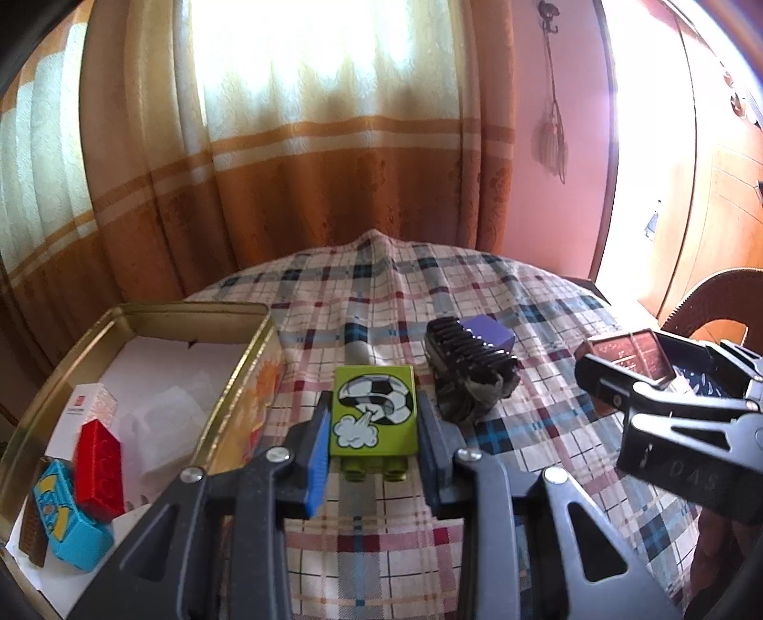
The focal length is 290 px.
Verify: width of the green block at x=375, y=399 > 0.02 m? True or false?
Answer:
true
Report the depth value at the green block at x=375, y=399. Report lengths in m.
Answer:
0.106 m
